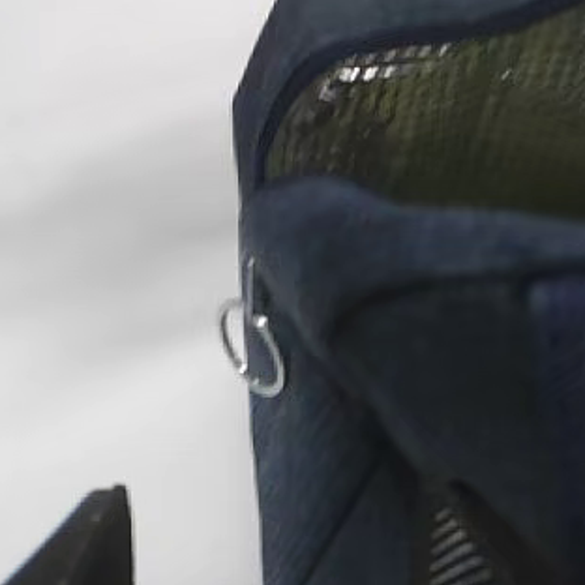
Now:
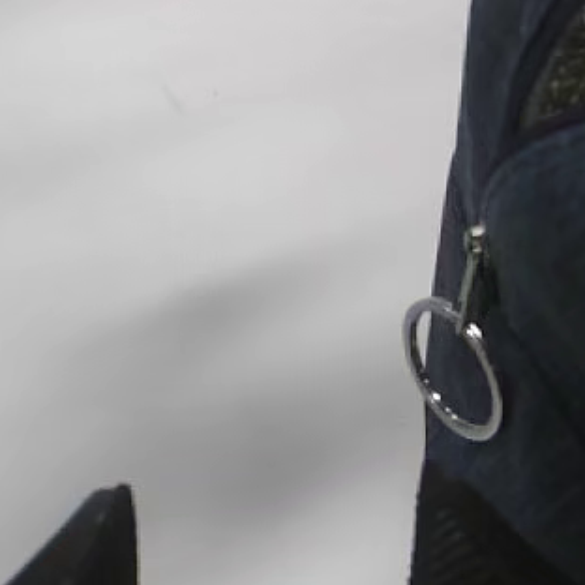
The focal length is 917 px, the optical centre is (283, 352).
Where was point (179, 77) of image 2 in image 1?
[39, 158]
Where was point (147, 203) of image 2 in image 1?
[20, 263]
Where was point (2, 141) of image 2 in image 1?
out of view
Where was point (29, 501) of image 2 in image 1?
out of view
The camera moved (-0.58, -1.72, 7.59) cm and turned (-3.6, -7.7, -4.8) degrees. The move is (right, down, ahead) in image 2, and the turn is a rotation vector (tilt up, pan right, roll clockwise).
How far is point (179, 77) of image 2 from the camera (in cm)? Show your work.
Same point in image 1: (39, 158)
Lens distortion: small
Corrected for the turn = (39, 158) rotated by (3.6, 7.7, 4.8) degrees = (183, 88)
Shift in y = 88 - 77 = 11 px
Pixels from centre = 88 - 352 = -264 px
Depth = (focal length · move down - pixels from centre · move ahead) / shift = (917 · (-1.72) - (-264) · 7.59) / 11 = (-1577.24 - (-2003.76)) / 11 = 426.52 / 11 = 38.8 cm
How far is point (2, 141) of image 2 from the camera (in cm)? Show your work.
Same point in image 1: out of view, so can't triangulate
Estimated depth ≈ 36.0 cm
